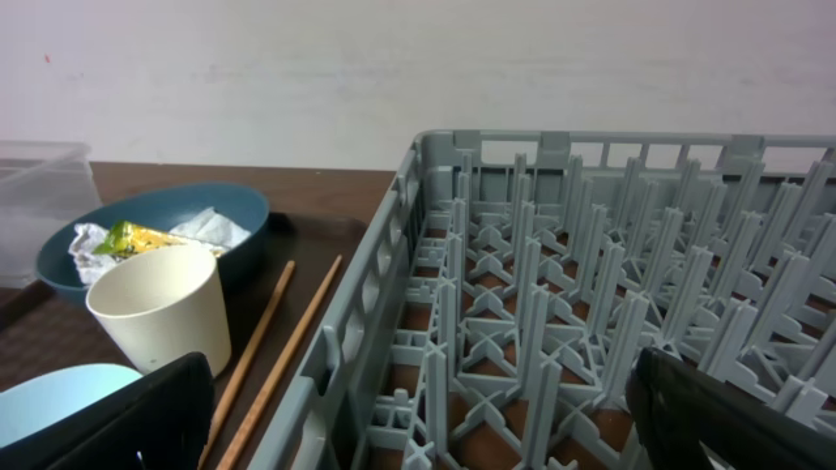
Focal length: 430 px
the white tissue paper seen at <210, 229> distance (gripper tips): 39.9 cm
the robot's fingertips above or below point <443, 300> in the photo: below
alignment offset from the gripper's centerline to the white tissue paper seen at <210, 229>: left: 21.0 cm; down: 10.5 cm
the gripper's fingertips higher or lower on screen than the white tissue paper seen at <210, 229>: lower
